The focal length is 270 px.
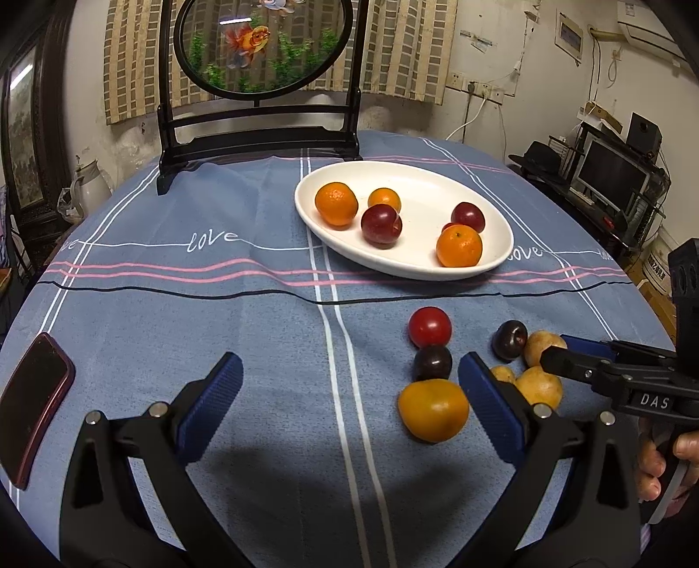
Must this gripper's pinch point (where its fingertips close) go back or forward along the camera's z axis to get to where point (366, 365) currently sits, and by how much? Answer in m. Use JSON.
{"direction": "forward", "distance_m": 0.042}

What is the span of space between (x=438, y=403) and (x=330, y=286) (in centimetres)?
13.1

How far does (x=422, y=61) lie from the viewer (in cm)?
75.9

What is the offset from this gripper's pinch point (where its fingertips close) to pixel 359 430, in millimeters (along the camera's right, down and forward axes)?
(6, 56, 10)

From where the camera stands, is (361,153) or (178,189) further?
(361,153)

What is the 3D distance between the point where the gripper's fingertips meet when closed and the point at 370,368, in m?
0.050

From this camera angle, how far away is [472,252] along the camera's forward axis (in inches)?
8.69

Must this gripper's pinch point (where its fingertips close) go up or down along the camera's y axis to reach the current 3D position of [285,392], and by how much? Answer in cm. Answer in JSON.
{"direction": "down", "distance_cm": 3.7}

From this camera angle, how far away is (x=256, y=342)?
6.95 inches

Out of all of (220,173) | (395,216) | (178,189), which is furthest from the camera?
(220,173)

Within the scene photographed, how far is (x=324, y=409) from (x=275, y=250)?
0.540 ft

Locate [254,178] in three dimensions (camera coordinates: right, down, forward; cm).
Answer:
(-14.4, -15.1, 37.2)

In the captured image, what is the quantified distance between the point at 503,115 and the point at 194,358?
1506 mm

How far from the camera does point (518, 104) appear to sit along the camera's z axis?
964mm

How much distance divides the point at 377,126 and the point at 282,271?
1.042m

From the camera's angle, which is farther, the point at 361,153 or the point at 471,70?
the point at 471,70

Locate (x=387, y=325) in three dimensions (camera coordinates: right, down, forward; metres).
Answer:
(0.029, 0.037, 0.203)

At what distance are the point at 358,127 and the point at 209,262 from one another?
1033 millimetres

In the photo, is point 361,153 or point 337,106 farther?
point 361,153

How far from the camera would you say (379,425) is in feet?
0.471

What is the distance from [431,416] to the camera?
0.405 feet

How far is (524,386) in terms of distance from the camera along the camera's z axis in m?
0.141

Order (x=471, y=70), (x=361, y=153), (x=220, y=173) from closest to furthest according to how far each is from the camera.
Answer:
(x=220, y=173), (x=361, y=153), (x=471, y=70)

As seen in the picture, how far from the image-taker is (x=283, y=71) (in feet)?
1.122

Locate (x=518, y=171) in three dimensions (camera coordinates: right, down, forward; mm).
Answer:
(900, -560, 1146)

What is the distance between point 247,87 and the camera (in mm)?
345
